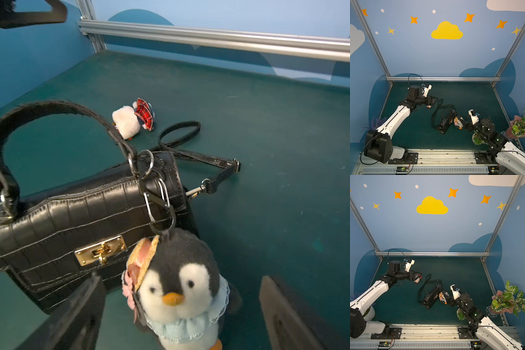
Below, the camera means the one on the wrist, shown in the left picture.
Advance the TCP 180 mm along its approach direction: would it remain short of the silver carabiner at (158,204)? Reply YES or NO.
NO.
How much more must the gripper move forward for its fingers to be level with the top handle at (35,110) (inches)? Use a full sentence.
The approach-axis offset between the TCP and the top handle at (35,110) is 4.1 in.
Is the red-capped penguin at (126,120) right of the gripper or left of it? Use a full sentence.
Compared with the jaws, the red-capped penguin at (126,120) is off to the left.
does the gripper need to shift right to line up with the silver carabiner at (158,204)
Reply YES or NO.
NO.
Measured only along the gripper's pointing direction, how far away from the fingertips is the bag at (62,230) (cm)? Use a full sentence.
Looking down the gripper's axis, the fingertips are behind the bag at (62,230) by 7.4 cm.
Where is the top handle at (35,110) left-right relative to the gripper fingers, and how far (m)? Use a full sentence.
The lateral move that lines the hand up with the top handle at (35,110) is 0.113 m left.
